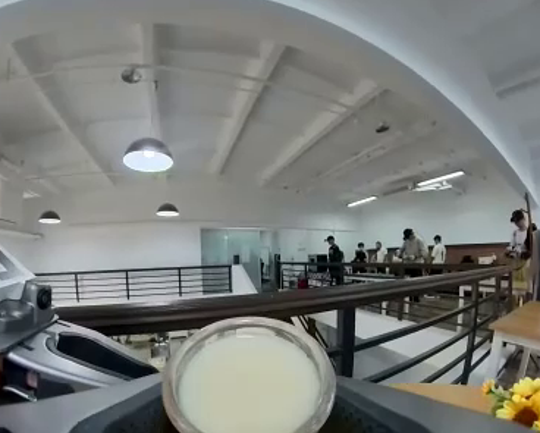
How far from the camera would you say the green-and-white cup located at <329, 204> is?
no green-and-white cup in this image
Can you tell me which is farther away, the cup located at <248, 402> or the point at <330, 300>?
the point at <330, 300>
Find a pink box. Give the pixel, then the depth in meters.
not in view
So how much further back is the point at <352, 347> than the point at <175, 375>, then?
0.63m
